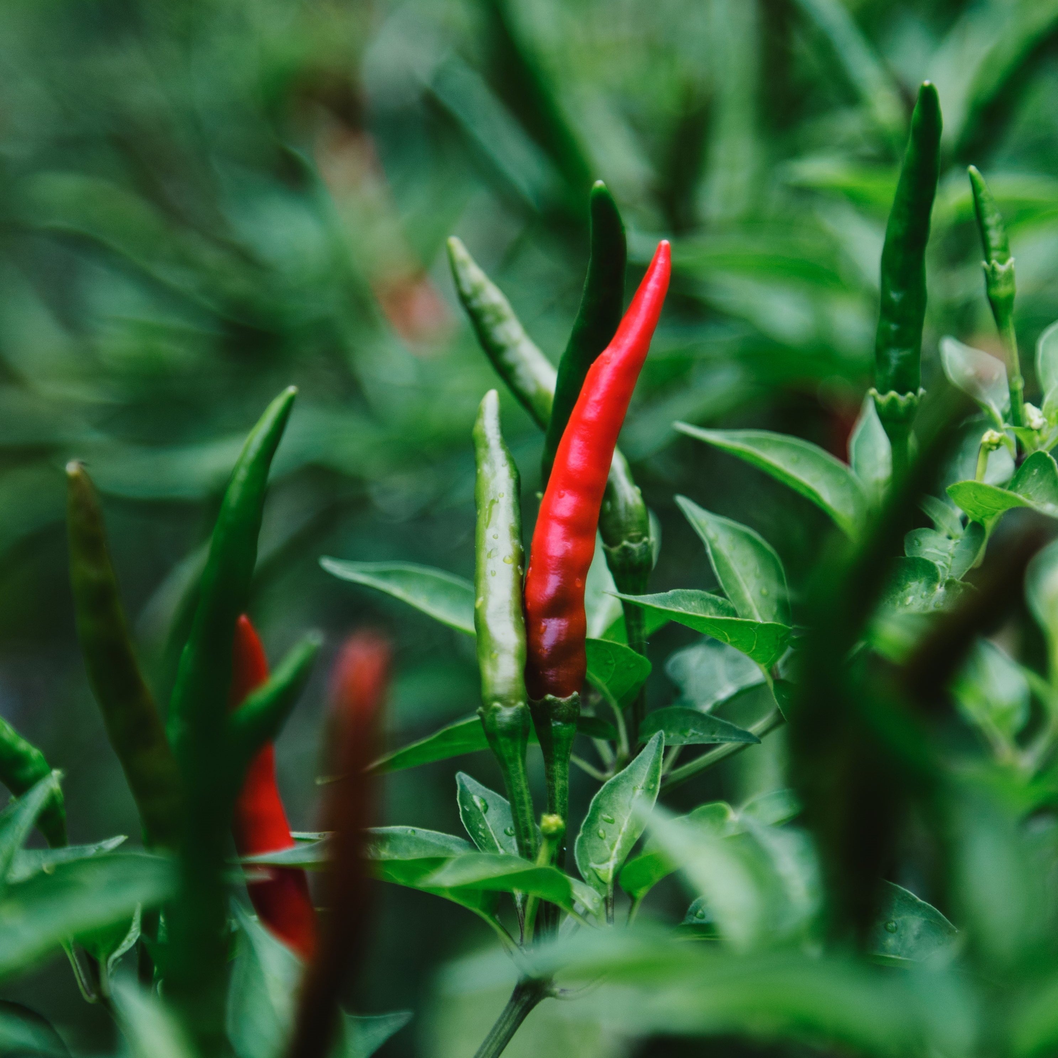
Question: In three-dimensional space, how far apart are the leaf with water droplet seen at [624, 816] and the green chili pepper seen at [503, 615]?
Answer: About 3.2 centimetres

Question: please estimate depth for the leaf with water droplet seen at [624, 816]
Answer: About 19.7 centimetres

Question: Tell me which of the green chili pepper seen at [503, 615] and the spot at pixel [915, 740] is more distant from the lens.
Answer: The green chili pepper seen at [503, 615]

Question: What's the range from the camera to the red chili pepper seen at [582, 495]?
Answer: About 20.1 centimetres

Question: What depth would a depth sensor at the camera report for the pointed green leaf seen at [796, 469]?
Answer: About 21.8 centimetres

Question: Say which is nearer to the lens: the spot at pixel [490, 315] or the spot at pixel [957, 812].
Answer: The spot at pixel [957, 812]

Question: What depth does the camera see the spot at pixel [132, 871] at?
Answer: About 17.0 centimetres

